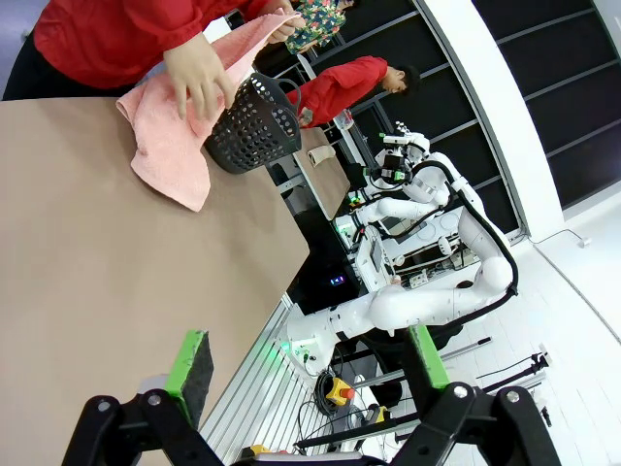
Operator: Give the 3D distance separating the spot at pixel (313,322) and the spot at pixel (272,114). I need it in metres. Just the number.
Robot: 0.646
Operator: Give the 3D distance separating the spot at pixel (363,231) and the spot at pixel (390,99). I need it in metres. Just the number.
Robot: 2.950
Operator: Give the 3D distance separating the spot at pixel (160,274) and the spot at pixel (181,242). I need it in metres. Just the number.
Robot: 0.100
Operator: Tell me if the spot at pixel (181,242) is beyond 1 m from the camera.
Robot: Nope.
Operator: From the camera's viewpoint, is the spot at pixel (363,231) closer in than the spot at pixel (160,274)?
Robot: Nope.
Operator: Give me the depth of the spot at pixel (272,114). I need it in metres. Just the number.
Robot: 0.782
